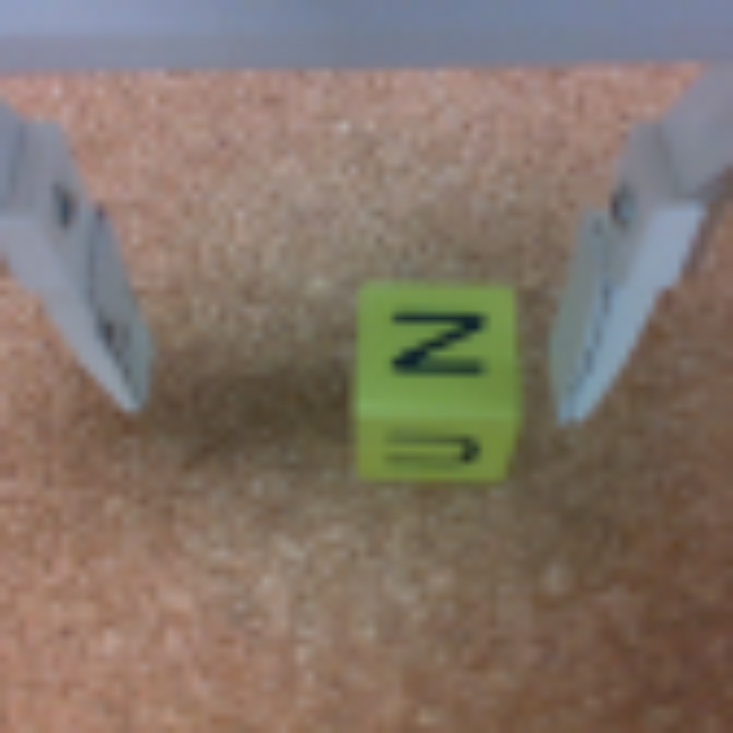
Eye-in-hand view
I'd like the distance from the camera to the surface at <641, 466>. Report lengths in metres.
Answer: 0.219 metres.
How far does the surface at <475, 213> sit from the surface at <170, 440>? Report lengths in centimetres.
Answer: 10.7 centimetres.
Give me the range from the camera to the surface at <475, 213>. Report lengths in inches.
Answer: 10.3 inches.
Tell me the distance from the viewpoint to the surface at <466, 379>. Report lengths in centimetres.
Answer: 19.2 centimetres.
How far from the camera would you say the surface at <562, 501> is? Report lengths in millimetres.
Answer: 215 millimetres.
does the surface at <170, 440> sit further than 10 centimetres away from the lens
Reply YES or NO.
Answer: YES.
